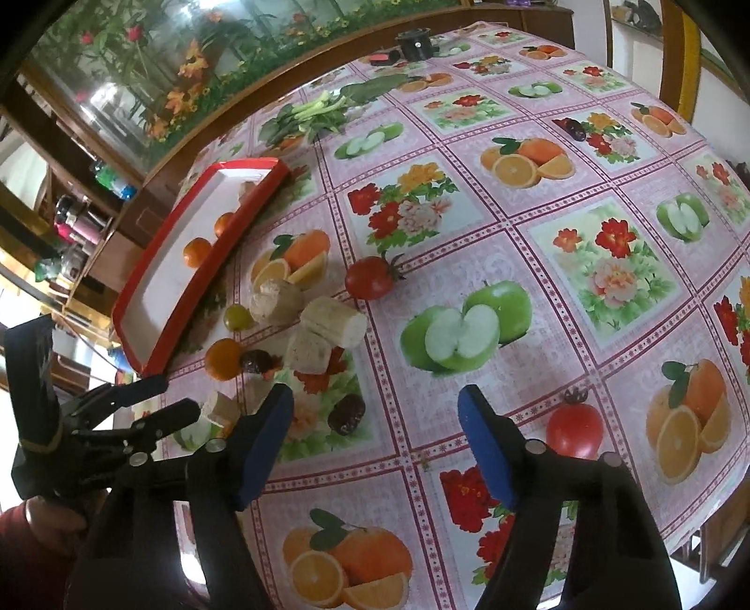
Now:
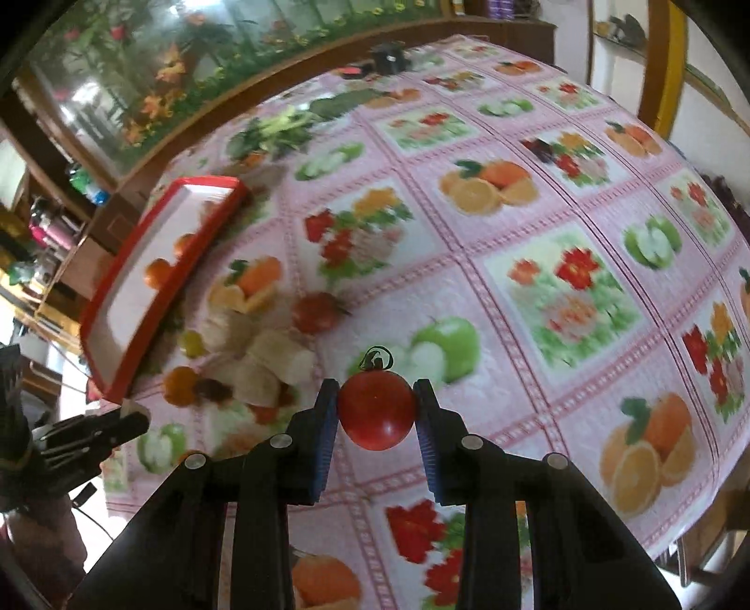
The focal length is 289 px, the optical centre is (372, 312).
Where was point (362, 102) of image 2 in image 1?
[394, 87]
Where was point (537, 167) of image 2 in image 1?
[571, 144]
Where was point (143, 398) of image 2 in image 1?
[181, 375]
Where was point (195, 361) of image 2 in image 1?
[240, 334]
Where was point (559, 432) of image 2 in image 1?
[608, 392]
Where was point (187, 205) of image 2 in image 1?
[222, 188]
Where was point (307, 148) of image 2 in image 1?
[345, 129]
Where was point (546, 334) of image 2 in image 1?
[592, 298]
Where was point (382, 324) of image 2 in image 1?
[435, 289]
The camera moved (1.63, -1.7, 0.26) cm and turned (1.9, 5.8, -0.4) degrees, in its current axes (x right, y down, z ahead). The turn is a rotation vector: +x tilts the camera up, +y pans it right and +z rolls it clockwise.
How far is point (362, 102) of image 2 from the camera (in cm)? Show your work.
In image 1: (394, 87)
Lens distortion: too large to triangulate
Depth by eye ≈ 34.8 cm
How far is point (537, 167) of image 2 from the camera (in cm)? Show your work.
In image 1: (571, 144)
Lens distortion: too large to triangulate
Depth by eye ≈ 21.6 cm
